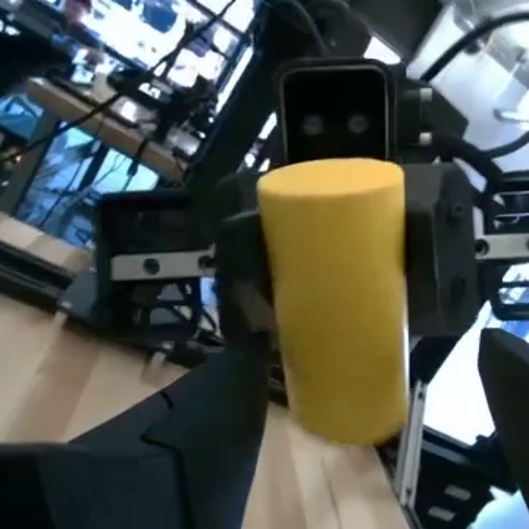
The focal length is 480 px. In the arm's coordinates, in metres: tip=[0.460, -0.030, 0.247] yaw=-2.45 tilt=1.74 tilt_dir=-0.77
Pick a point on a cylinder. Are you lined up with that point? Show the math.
Cylinder: pixel (332, 299)
Going straight down, the gripper lands at: (374, 352)
Error right in the image ≈ -0.016 m
Error up in the image ≈ -0.013 m, ignoring height (the point only appears above the landing spot because of the viewpoint)
Image right, in the arm's axes = (cos(yaw), sin(yaw)) = (cos(-2.45), sin(-2.45)) = (-0.770, -0.638)
Image up, in the arm's axes = (-sin(yaw), cos(yaw)) = (0.638, -0.770)
Move = error right * image right + error up * image up = -0.016 * (-0.770, -0.638) + (-0.013) * (0.638, -0.770) = (0.004, 0.020) m
Goal = tip + move = (0.460, -0.030) + (0.004, 0.020) = (0.464, -0.010) m
Length of the move = sqrt(0.004^2 + 0.020^2) = 0.02040 m
Lined up (within 0.02 m)? 0.02040 >= 0.02, so no
